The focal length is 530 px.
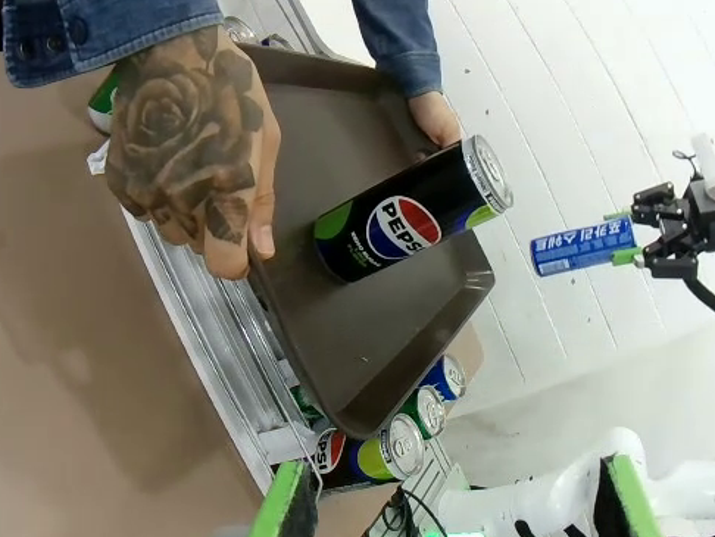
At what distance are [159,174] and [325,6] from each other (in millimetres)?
1031

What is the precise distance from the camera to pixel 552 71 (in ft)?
5.34

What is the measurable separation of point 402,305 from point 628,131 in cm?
142.8

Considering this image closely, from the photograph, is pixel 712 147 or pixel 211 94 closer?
pixel 211 94

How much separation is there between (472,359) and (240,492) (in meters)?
0.63

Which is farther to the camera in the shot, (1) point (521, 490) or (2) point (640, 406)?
(2) point (640, 406)

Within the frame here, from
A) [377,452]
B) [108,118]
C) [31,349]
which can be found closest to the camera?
[31,349]

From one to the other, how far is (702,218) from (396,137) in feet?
1.24

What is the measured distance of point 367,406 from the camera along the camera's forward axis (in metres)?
0.39

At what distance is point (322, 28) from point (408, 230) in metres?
0.84

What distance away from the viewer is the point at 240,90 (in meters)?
0.26

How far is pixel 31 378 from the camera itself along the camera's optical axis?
328 mm

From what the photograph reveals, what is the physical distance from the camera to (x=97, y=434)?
13.95 inches

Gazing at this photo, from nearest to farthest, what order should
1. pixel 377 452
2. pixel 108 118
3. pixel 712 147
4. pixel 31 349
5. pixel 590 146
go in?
pixel 31 349, pixel 377 452, pixel 108 118, pixel 712 147, pixel 590 146

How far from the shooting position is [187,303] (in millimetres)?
471

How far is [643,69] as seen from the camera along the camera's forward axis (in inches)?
58.56

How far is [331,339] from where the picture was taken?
391 millimetres

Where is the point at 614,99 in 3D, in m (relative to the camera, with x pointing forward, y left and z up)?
(1.552, -0.832, 0.567)

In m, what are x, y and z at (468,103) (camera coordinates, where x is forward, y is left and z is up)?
(1.796, -0.386, 0.584)

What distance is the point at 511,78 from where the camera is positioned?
66.97 inches

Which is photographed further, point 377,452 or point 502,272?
point 502,272

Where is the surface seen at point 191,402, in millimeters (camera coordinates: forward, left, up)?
(441, 145, -115)

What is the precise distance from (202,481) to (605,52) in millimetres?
1719
